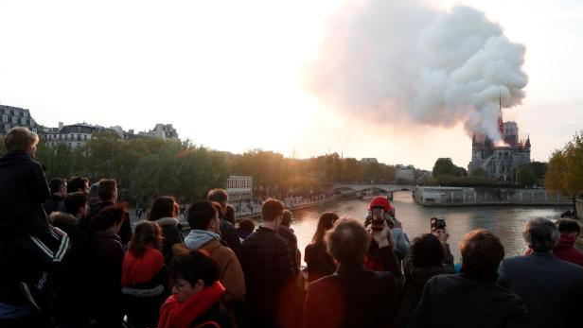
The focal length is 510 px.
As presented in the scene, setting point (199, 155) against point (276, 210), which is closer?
point (276, 210)

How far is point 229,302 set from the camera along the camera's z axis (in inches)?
148

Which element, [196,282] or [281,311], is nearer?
[196,282]

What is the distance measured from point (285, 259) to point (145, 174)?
138 feet

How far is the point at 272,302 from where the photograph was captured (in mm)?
4438

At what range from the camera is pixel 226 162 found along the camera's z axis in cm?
5663

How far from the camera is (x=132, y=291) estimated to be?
422 cm

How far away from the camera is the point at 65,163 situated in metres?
51.1

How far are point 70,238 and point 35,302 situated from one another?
1.67 feet

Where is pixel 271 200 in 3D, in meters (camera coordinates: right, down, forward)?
(-0.19, 0.35, 4.86)

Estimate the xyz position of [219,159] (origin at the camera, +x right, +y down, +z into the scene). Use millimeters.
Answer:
(-7266, -472, 51102)

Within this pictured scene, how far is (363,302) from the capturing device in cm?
296

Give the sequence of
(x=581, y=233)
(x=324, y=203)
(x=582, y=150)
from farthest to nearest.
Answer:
1. (x=324, y=203)
2. (x=582, y=150)
3. (x=581, y=233)

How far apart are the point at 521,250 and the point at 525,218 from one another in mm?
27151

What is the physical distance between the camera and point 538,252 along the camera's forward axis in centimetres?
367

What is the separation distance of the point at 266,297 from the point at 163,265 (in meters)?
0.93

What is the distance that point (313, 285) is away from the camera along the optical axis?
3.00 m

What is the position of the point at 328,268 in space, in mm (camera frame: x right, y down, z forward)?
(337, 947, 4601)

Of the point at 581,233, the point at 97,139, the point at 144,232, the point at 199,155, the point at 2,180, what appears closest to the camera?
the point at 2,180

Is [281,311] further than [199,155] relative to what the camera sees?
No

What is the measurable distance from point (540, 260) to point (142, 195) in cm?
4321

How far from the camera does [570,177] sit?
3989 cm

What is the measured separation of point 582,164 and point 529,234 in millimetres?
39953
